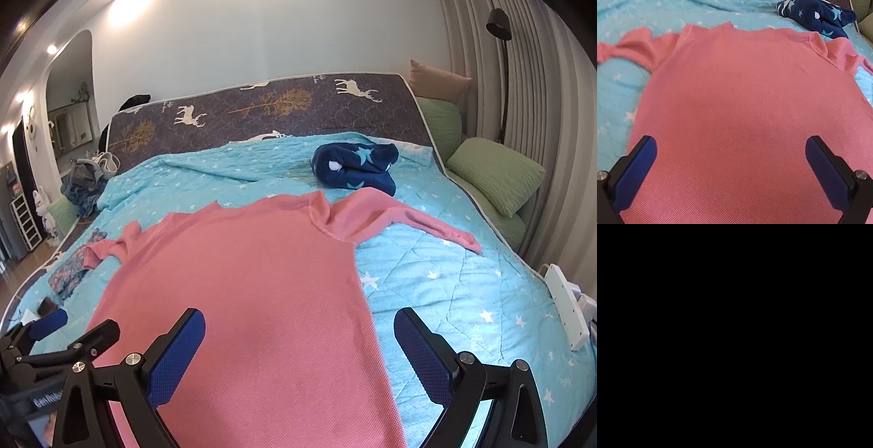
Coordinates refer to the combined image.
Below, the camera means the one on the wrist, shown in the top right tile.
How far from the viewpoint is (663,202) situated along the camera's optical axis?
0.150 meters

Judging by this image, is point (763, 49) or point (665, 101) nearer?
point (665, 101)

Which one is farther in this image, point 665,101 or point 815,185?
point 665,101

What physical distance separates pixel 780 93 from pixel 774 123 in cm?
6.2

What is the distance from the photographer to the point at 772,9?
2.422 ft

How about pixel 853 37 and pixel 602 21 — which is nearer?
pixel 602 21

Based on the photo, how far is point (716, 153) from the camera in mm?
195

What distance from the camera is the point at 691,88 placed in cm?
25.6

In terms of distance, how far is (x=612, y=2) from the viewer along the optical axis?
0.655 meters

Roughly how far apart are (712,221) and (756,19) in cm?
52.4

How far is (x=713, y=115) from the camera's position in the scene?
0.230 metres

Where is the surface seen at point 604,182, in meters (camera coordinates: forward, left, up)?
(0.060, 0.058, -0.034)

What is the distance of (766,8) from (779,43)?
491 millimetres

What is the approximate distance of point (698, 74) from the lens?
10.95 inches

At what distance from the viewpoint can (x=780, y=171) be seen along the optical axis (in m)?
0.187

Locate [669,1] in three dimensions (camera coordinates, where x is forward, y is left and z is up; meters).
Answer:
(0.677, 0.313, 0.512)

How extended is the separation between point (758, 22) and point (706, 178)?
45.3 cm
